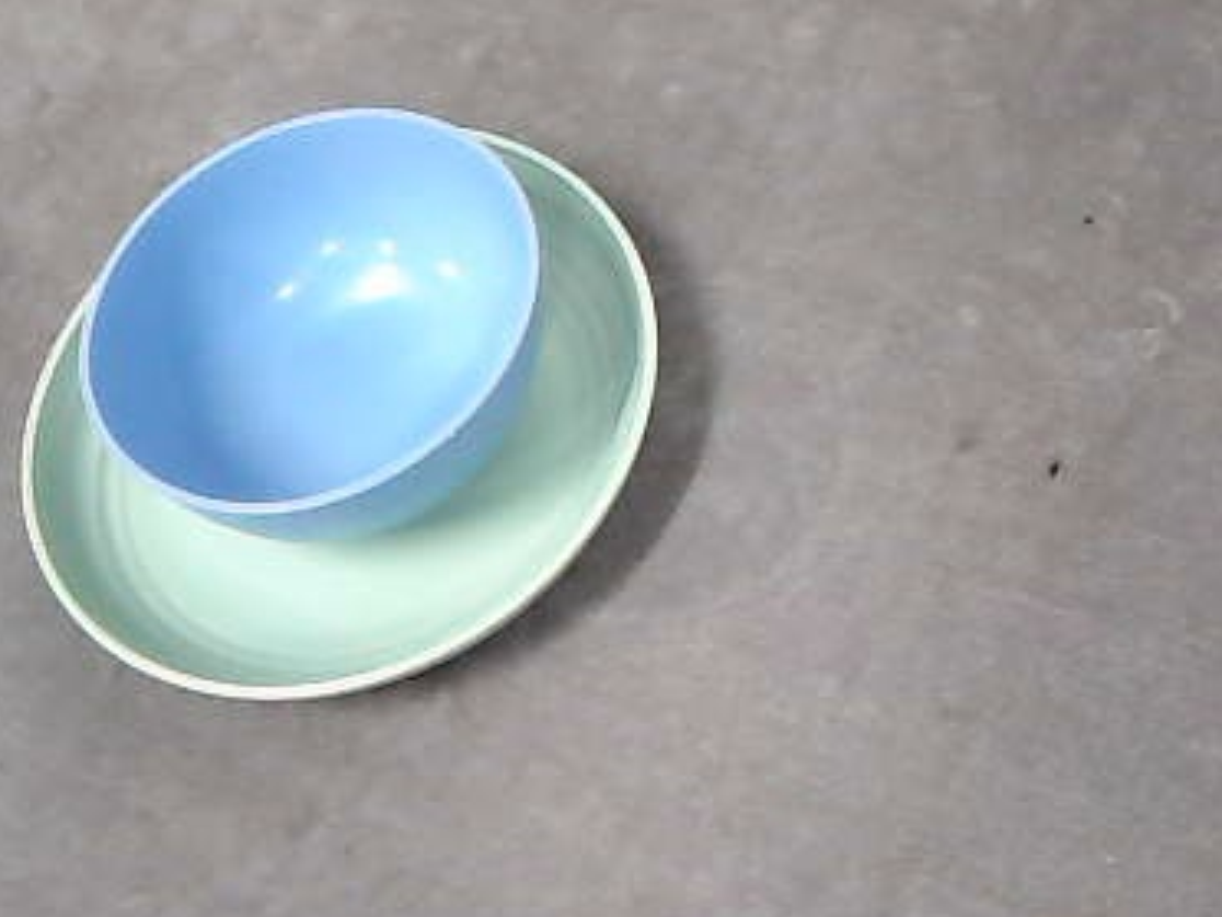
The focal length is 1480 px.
How much is the width of the bowl at [310, 350]?
approximately 128 millimetres
Tell me the distance from the viewpoint to the bowl at [310, 350].
approximately 462 millimetres
The green plate at [228, 612] — depth?
approximately 443 millimetres
what's the real distance the green plate at [228, 612] to the bowl at [310, 350]
approximately 88 millimetres
